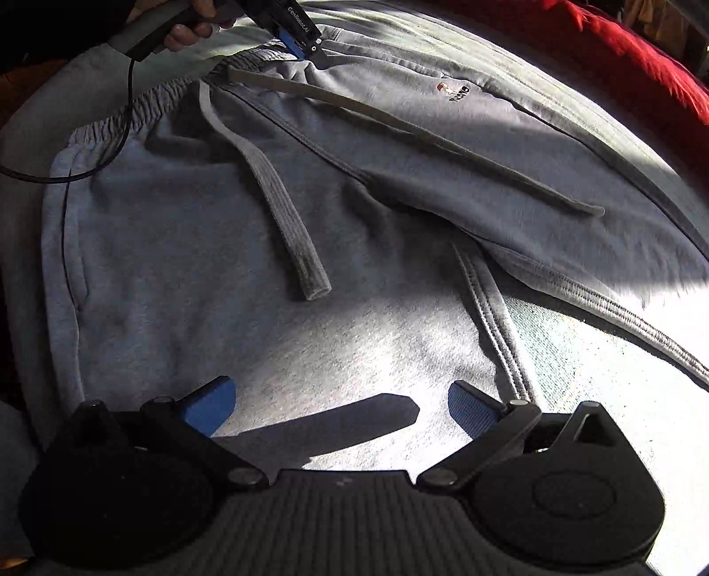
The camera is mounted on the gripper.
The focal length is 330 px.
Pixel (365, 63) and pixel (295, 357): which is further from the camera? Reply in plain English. Pixel (365, 63) is the more distant one.
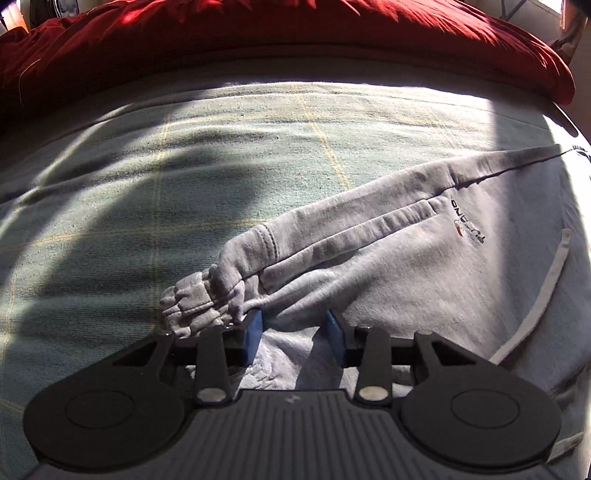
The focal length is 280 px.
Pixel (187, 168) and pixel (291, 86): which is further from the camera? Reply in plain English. Pixel (291, 86) is the more distant one.
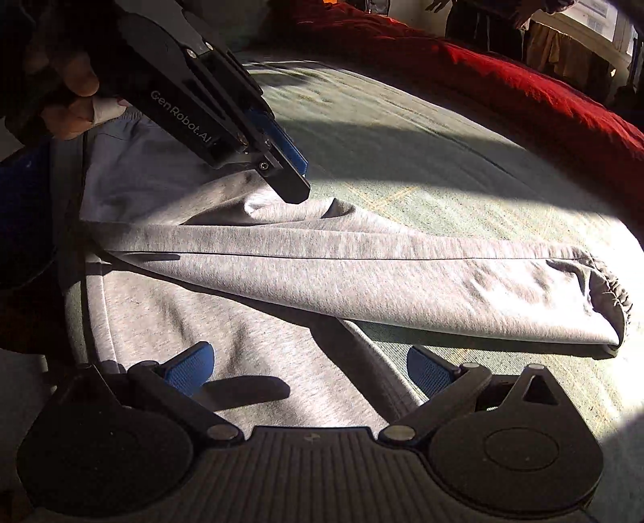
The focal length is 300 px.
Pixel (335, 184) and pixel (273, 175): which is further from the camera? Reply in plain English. Pixel (335, 184) is the more distant one.
